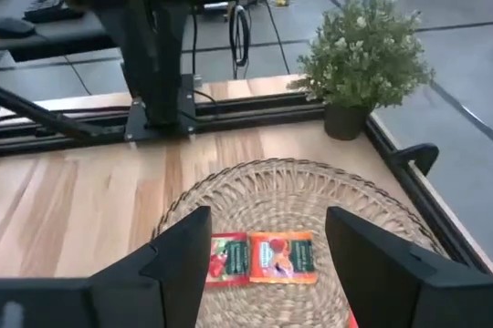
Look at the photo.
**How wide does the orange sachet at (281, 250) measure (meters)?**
0.075 m.

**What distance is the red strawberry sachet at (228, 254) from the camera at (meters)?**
0.366 m.

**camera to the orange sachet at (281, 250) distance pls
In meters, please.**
0.363 m.

